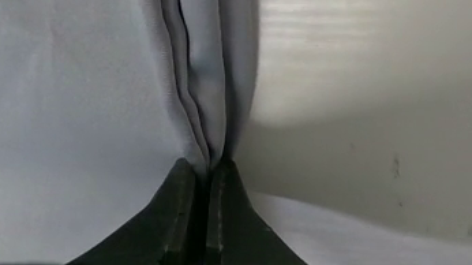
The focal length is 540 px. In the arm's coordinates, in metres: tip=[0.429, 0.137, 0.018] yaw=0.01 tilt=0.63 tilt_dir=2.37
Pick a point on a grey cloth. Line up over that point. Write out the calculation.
Grey cloth: pixel (6, 45)
Going straight down, the gripper lands at: (211, 167)
Offset right in the image ≈ -0.073 m
Offset up in the image ≈ 0.025 m
Image right, in the arm's axes = (cos(yaw), sin(yaw)) = (cos(0.01), sin(0.01)) = (1.000, 0.010)
Image up, in the arm's axes = (-sin(yaw), cos(yaw)) = (-0.010, 1.000)
Move = offset right · image right + offset up · image up = -0.073 · (1.000, 0.010) + 0.025 · (-0.010, 1.000) = (-0.073, 0.024) m
Target = tip + move = (0.429, 0.137) + (-0.073, 0.024) = (0.356, 0.161) m
Distance to move = √((-0.073)² + 0.024²) = 0.077 m
Lined up to begin with (within 0.02 m)? 0.077 ≥ 0.02, so no
